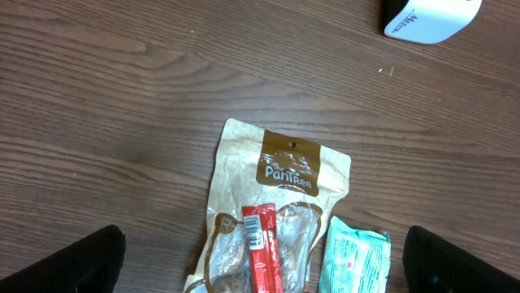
Q: Work out how far left or right the teal packet is from the claw.
A: From here, 32 mm to the right.
Q: Left/right offset of the brown snack pouch seen at (277, 169) with respect to the end effector?
A: Close to 17 mm to the right.
Q: Find the left/right offset of the white scanner relative to the tips of the gripper.
A: I'd say 188 mm to the right.
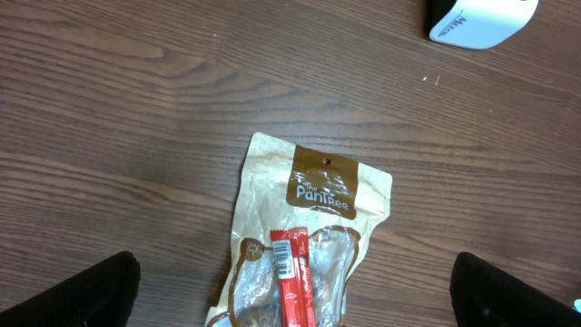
Q: Work out how far left or right the barcode label seen at (281, 245) is from the claw.
A: From here, 8 mm to the left.
Q: Left/right offset of the tan snack pouch with respect to the end effector?
A: Close to 17 mm to the right.
